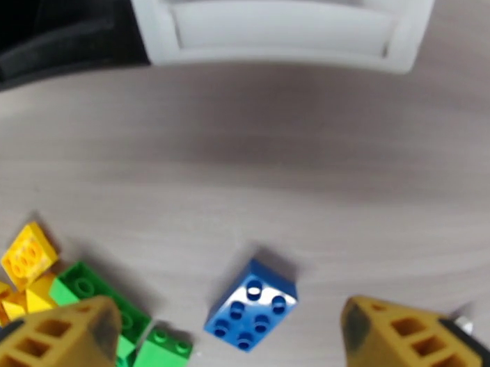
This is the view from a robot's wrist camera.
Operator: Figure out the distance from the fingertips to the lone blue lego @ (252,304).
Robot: 54 mm
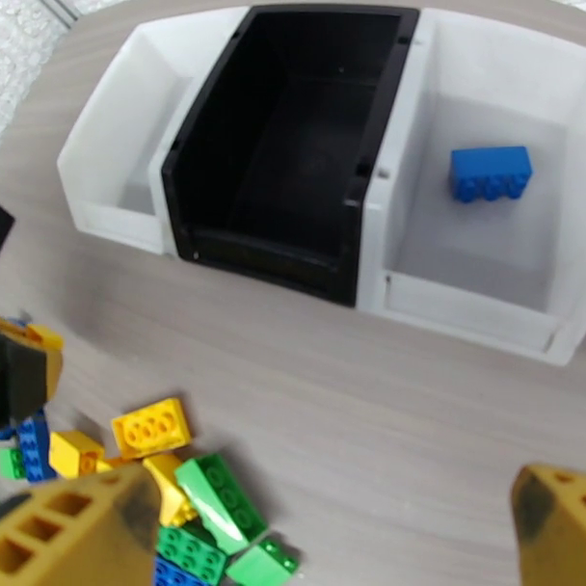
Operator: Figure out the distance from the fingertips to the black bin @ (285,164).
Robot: 235 mm
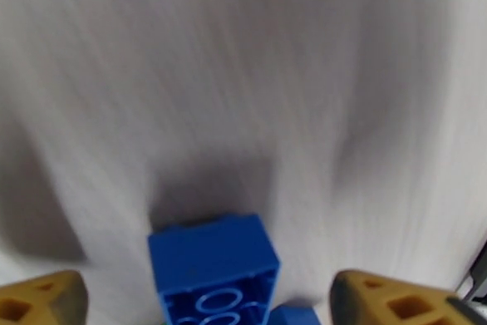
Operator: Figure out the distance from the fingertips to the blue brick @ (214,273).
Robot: 18 mm
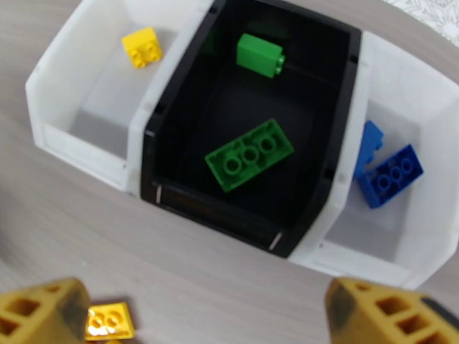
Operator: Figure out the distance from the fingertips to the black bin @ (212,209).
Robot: 109 mm
